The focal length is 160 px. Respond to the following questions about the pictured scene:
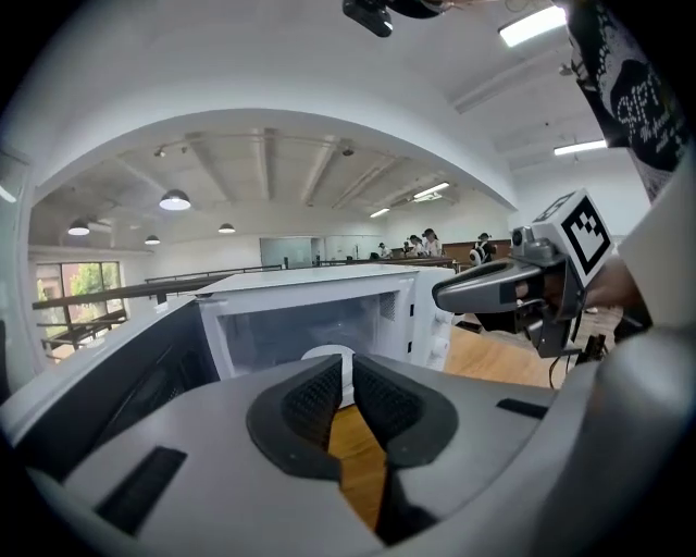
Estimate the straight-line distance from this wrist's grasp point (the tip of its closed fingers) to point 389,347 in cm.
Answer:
23.7

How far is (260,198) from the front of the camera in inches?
178.11

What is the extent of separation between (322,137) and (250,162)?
1.852 m

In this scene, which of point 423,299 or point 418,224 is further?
point 418,224

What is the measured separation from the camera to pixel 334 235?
5.169m

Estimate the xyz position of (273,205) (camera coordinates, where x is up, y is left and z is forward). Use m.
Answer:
(2.273, 2.282, 4.686)

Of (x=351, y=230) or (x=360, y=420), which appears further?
(x=351, y=230)

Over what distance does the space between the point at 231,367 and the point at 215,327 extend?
6.2 cm

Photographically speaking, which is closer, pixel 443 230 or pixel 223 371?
pixel 223 371

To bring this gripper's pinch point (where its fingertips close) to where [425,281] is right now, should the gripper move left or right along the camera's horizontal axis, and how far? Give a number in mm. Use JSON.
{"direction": "right", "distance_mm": 134}

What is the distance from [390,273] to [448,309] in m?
0.132

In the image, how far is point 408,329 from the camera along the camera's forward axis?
0.296 m

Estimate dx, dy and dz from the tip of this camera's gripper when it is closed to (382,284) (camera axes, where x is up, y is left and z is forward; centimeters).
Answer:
(4.2, -5.0, 14.8)

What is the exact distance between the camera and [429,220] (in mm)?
4846

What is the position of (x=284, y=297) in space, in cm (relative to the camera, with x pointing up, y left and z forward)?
(-2.6, 7.7, 19.7)

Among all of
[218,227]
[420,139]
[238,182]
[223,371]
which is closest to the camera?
[223,371]

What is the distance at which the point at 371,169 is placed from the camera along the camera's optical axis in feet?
11.562

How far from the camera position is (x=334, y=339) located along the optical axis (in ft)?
1.469

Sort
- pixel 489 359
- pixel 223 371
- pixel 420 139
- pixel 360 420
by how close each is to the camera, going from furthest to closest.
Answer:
1. pixel 420 139
2. pixel 489 359
3. pixel 360 420
4. pixel 223 371

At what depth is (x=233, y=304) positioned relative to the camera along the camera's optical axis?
0.560ft

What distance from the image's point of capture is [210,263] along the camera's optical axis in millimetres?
4062

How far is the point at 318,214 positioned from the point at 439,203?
386.8 centimetres

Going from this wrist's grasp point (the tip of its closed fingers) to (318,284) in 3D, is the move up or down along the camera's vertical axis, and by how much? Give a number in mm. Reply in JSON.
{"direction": "up", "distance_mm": 44}

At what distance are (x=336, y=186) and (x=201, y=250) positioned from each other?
4.392 m

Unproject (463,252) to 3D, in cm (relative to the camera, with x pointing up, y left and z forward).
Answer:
(67.2, -327.3, 396.7)

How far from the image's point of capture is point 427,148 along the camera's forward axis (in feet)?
4.432

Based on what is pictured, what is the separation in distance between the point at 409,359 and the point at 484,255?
4.199 meters
